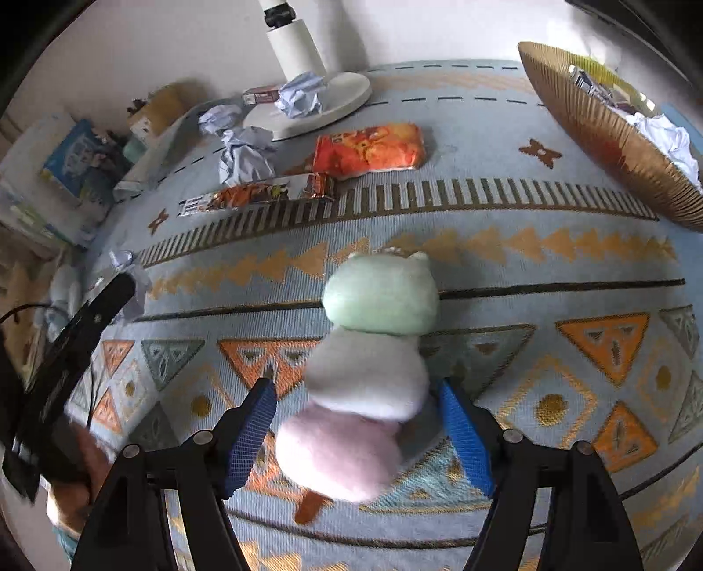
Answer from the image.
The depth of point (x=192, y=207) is two hundred seven millimetres.
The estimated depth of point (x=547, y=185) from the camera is one hundred forty-four millimetres.
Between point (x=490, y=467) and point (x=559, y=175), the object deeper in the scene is point (x=559, y=175).
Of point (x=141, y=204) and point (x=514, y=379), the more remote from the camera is point (x=141, y=204).
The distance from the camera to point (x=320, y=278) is one hundred fifty-eight millimetres.
